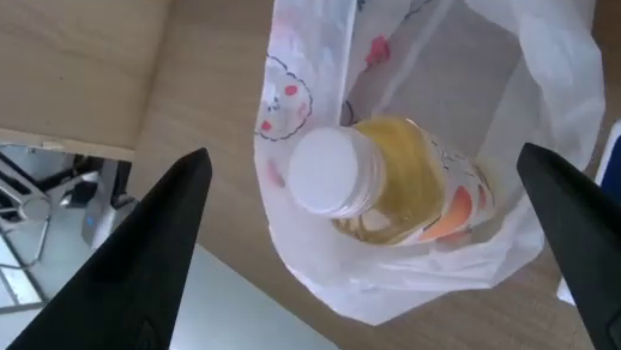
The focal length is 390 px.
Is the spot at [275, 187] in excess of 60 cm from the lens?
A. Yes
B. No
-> B. No
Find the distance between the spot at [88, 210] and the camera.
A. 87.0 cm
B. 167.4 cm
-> B. 167.4 cm
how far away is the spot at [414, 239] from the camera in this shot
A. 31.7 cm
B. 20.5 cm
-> B. 20.5 cm
